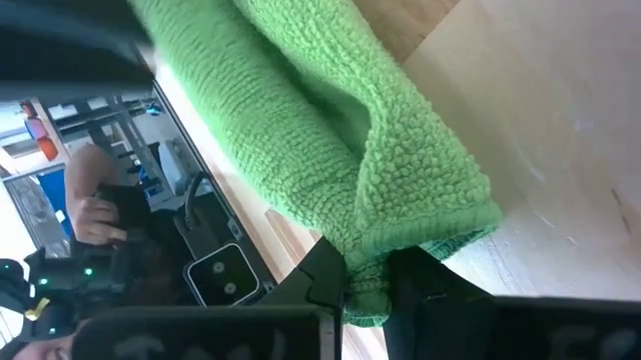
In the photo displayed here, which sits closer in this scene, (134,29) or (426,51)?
(426,51)

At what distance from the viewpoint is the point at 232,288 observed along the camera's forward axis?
0.813 ft

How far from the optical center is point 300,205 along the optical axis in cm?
9.1

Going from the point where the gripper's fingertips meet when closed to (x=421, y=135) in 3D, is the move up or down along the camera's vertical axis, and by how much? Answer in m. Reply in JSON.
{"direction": "up", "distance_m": 0.030}

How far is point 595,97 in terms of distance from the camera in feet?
0.198

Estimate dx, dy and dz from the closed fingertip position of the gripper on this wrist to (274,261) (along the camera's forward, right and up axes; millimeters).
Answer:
(134, -45, -41)

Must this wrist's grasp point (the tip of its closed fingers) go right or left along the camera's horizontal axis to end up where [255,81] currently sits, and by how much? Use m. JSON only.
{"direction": "left", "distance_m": 0.031}

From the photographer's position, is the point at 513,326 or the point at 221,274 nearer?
the point at 513,326

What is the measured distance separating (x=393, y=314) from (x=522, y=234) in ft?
0.130

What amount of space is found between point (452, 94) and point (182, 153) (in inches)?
9.92

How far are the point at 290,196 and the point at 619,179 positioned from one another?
0.239 feet

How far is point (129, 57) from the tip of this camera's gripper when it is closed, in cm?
10.1

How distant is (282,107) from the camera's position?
0.321 feet

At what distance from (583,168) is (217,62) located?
99 millimetres

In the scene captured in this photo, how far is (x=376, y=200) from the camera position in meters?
0.084

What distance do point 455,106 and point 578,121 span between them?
0.086ft

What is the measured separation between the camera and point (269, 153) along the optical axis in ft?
0.309

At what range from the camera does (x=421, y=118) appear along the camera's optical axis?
3.21 inches

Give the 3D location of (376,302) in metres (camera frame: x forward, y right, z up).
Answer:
(0.083, 0.014, -0.031)

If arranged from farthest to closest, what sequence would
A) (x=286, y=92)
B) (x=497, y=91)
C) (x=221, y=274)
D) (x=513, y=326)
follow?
(x=221, y=274) > (x=286, y=92) > (x=497, y=91) > (x=513, y=326)

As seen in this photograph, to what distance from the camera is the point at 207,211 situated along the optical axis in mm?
270

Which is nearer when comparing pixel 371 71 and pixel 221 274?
pixel 371 71

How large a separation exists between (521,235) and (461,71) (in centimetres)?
4.5

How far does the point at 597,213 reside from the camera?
68mm

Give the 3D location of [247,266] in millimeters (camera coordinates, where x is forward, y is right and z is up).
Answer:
(257, -58, -67)

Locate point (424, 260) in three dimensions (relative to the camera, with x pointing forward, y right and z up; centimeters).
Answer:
(7.7, 2.5, -1.9)

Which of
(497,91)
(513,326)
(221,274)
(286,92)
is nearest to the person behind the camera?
(513,326)
